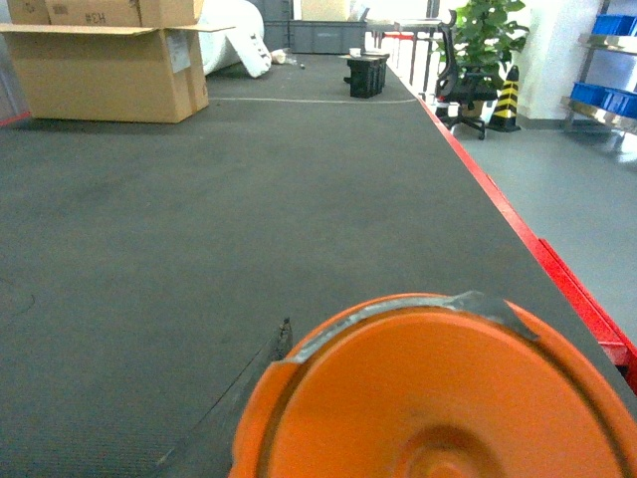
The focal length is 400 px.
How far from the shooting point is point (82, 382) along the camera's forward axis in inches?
14.62

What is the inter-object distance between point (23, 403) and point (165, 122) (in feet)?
3.221

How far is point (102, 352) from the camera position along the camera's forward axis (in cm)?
40.4

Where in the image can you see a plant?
(488, 31)

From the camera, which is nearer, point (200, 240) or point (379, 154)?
point (200, 240)

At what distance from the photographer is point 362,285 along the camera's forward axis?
50.6 centimetres

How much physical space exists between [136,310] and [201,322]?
8.1cm

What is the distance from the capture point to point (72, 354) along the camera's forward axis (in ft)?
1.314

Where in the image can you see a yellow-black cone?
(508, 95)

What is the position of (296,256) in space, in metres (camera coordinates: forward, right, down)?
(0.562, -0.042, 0.012)

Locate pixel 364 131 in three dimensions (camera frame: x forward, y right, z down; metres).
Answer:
(1.118, 0.108, -0.323)

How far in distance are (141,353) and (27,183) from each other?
1.948ft

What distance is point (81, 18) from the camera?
1069 millimetres

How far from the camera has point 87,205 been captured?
2.296 ft

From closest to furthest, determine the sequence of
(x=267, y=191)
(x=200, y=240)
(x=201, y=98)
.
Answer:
(x=200, y=240) → (x=267, y=191) → (x=201, y=98)

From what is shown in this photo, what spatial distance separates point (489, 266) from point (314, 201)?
1.057 feet

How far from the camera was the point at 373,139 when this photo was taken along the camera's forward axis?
3.459 ft

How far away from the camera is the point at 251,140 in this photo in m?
1.038

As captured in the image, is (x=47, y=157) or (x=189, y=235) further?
(x=47, y=157)

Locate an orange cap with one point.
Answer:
[438, 398]
